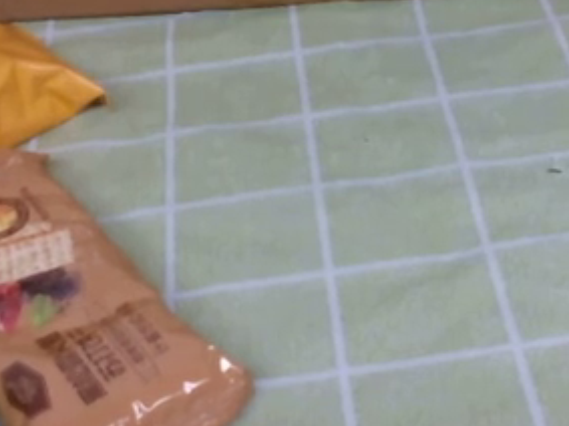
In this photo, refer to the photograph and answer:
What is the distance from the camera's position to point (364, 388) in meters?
0.323

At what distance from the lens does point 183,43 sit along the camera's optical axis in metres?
0.453

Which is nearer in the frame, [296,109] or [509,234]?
[509,234]

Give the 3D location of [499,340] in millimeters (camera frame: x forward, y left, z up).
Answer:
(330, -59, -35)

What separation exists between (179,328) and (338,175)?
0.087 metres

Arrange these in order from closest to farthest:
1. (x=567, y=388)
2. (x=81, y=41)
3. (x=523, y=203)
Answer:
1. (x=567, y=388)
2. (x=523, y=203)
3. (x=81, y=41)

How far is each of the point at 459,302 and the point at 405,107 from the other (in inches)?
3.65

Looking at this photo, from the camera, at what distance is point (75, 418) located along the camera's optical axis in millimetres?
307

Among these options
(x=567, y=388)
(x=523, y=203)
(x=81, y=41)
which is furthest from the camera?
(x=81, y=41)

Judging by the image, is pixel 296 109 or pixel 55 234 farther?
pixel 296 109

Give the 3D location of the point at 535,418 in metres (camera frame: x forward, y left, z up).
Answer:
(0.309, -0.064, -0.053)

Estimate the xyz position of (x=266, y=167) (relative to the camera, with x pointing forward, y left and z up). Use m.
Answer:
(0.394, 0.006, 0.015)

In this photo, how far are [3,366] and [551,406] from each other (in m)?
0.142

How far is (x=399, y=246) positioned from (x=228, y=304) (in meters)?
0.054

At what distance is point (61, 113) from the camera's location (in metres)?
0.420

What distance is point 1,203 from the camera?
371 mm

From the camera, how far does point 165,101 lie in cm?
42.7

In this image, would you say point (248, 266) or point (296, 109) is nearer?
point (248, 266)

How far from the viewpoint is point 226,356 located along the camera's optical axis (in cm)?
32.1

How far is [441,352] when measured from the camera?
329mm

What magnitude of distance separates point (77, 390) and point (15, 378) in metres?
0.017

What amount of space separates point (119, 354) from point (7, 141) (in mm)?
121

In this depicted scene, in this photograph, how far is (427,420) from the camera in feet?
1.026
